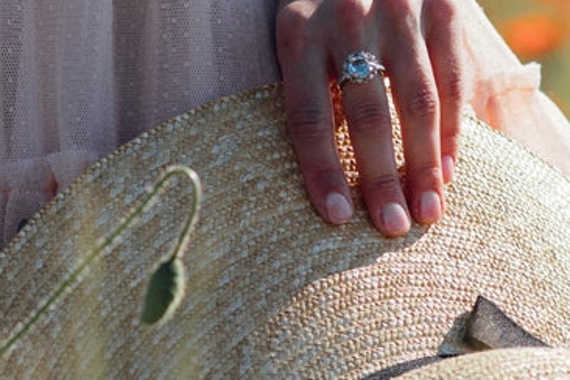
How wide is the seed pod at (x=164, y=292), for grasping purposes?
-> 1cm
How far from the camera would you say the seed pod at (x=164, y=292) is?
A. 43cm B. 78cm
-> B
